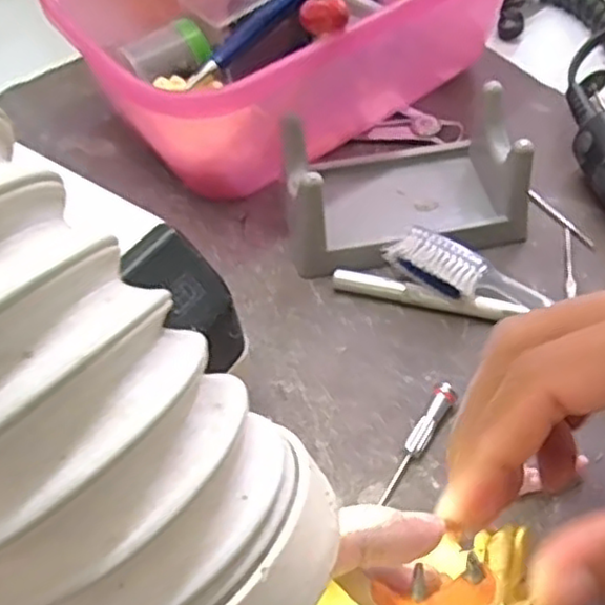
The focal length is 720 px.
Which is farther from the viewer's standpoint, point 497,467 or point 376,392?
point 376,392

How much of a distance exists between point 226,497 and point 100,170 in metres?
0.26

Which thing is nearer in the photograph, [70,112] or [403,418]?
[403,418]

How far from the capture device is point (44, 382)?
0.10 m

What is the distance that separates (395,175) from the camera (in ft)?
1.08

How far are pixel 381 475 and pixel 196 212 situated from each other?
144mm

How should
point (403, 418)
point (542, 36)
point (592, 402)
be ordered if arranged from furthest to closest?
point (542, 36), point (403, 418), point (592, 402)

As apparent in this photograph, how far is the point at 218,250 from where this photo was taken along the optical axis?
313mm

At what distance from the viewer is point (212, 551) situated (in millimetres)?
109

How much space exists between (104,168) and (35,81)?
0.07 meters

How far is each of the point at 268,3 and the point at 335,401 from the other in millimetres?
190

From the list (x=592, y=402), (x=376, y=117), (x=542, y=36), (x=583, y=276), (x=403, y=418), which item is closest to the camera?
(x=592, y=402)

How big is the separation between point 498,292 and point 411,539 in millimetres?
150

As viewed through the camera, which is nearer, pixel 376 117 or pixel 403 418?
pixel 403 418

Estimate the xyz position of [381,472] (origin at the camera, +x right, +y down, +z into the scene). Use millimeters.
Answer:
(28, 60, 244)

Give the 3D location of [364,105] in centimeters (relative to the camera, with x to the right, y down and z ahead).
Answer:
(3.0, -8.3, 34.6)

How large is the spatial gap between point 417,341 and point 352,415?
0.135 feet

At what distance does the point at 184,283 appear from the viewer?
224mm

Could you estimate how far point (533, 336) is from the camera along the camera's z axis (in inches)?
6.97

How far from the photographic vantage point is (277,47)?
368 millimetres

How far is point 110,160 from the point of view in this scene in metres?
0.35

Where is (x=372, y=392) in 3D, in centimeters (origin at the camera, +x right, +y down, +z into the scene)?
(2.6, 3.4, 26.5)

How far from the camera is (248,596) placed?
0.11m
